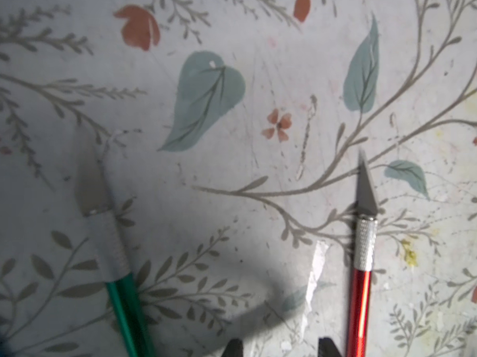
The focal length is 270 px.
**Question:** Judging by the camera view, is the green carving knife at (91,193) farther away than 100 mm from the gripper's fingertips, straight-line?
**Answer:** No.

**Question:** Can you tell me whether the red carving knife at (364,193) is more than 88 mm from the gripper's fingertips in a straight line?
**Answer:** No.

